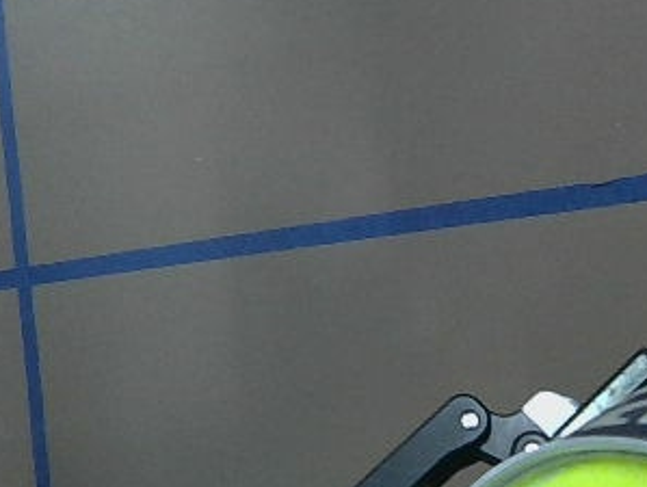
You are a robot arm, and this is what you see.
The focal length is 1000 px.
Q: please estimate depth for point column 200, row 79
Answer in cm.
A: 46.6 cm
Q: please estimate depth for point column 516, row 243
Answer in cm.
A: 39.0 cm
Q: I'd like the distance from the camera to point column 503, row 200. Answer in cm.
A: 39.2 cm
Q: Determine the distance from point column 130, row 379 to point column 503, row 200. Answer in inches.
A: 8.3 in
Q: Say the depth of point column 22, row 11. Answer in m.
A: 0.523 m
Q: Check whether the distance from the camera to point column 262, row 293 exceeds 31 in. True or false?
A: false
